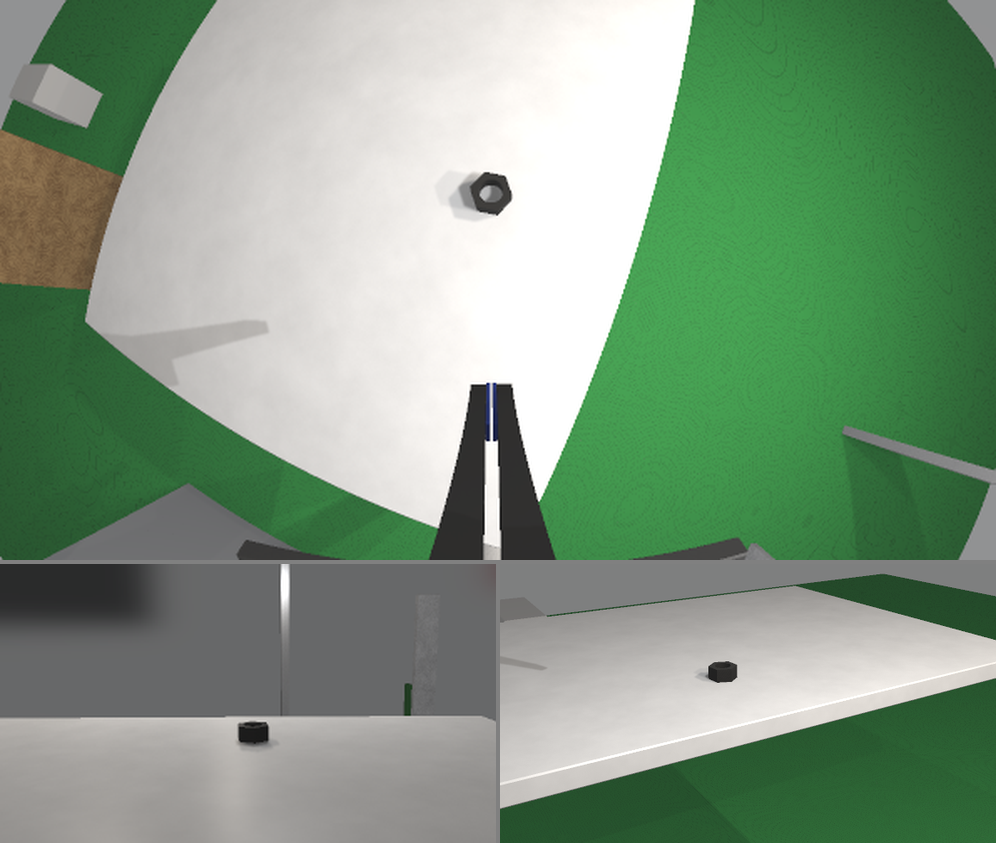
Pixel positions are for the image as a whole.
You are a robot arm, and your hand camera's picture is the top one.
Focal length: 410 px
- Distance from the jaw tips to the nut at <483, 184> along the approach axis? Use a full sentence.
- The axial distance from the jaws to the nut at <483, 184> is 0.270 m.
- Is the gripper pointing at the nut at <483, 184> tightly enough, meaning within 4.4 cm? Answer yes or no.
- no
